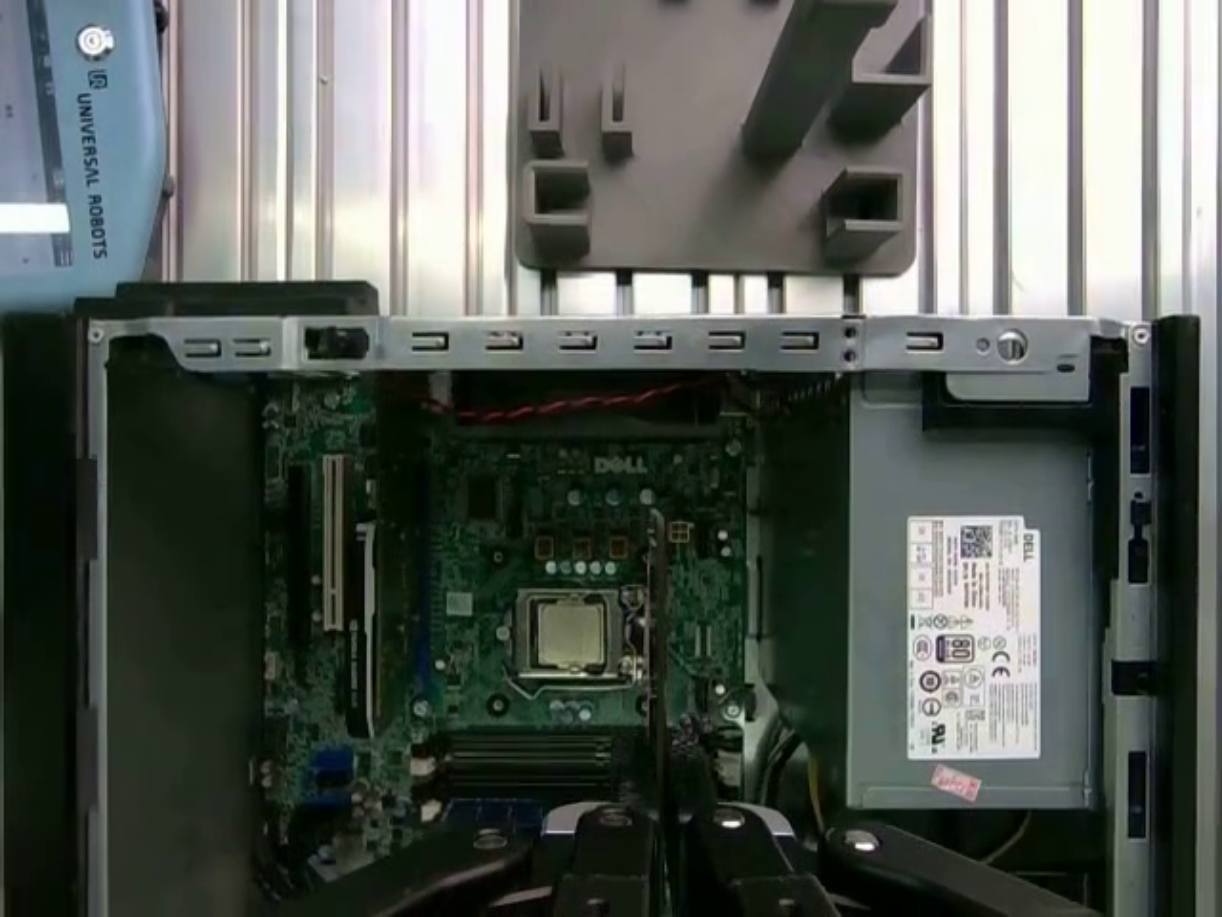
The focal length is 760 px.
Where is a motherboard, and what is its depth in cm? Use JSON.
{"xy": [472, 625], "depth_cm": 38.1}
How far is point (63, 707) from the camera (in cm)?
22.5
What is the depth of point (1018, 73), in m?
0.394
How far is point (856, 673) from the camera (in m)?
0.240
